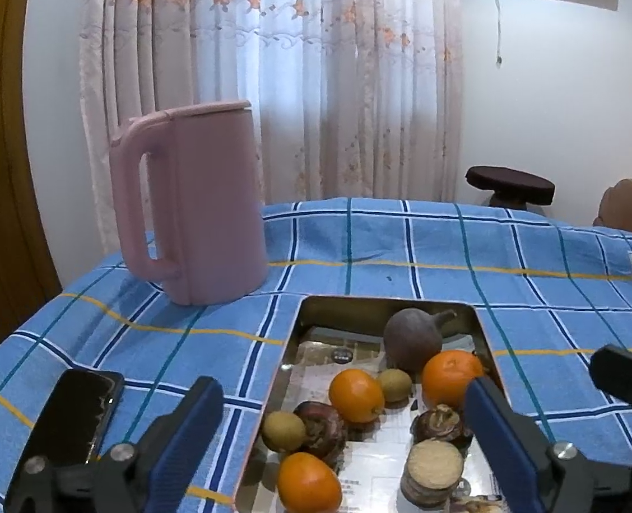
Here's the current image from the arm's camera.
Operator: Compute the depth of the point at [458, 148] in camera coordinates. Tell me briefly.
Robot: It's roughly 2344 mm from the lens.
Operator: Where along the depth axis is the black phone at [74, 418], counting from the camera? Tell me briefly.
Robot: About 201 mm from the camera.
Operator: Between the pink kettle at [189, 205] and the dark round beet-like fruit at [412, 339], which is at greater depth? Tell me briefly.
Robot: I'd go with the pink kettle.
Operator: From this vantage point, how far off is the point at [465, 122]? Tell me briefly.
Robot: That's 2303 mm.
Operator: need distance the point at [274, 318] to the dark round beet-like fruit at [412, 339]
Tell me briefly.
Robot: ~145 mm
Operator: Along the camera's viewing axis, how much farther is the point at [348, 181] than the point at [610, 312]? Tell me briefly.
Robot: The point at [348, 181] is farther by 1162 mm.
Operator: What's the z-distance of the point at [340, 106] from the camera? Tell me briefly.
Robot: It's 1350 mm away.
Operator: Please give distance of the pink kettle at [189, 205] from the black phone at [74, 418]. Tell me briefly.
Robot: Roughly 226 mm in a straight line.
